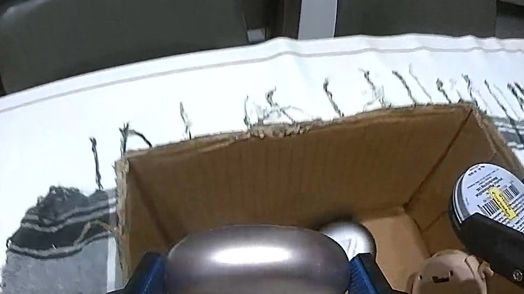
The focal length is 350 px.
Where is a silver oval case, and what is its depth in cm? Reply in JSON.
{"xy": [256, 273], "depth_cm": 9.7}
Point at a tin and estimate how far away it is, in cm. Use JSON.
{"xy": [494, 199], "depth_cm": 13.5}
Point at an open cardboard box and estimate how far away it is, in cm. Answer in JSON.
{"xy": [290, 177], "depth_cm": 22.0}
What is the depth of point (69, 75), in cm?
43.9
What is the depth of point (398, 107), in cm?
19.4
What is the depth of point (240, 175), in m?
0.206
